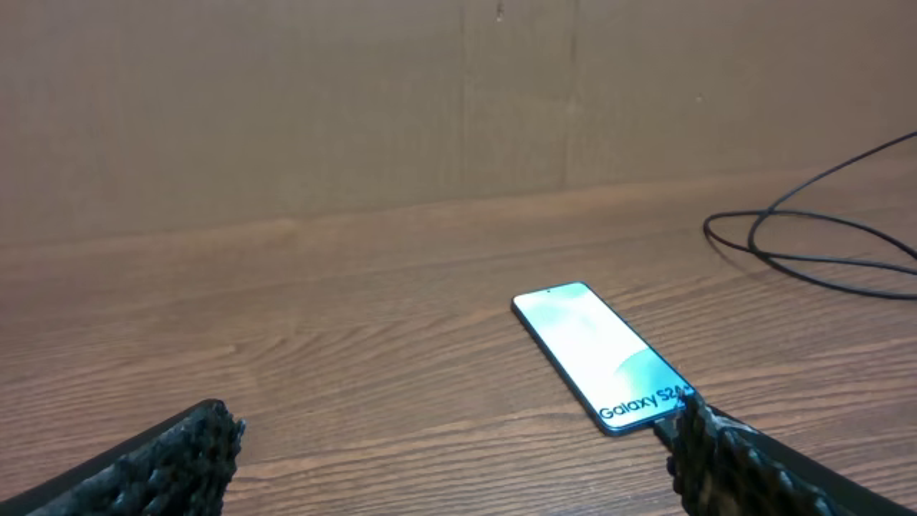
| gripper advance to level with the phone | 18.3 centimetres |
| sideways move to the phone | right: 11.6 centimetres |
